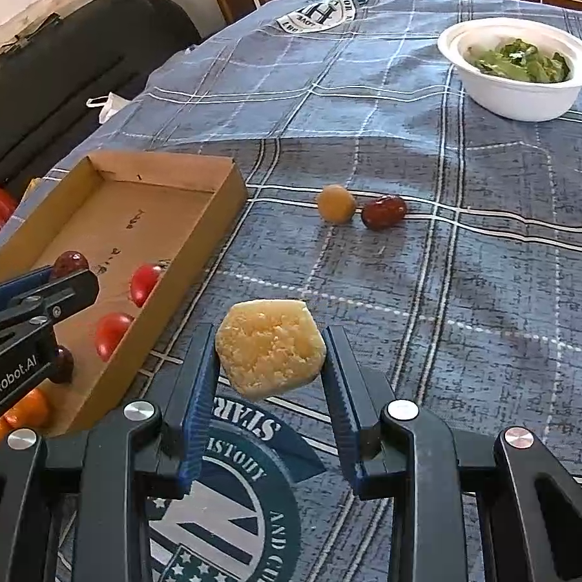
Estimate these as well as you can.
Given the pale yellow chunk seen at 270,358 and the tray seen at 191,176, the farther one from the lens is the tray.
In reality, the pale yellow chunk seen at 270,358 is 2.8 centimetres wide.
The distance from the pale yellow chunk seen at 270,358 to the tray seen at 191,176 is 25.6 centimetres.
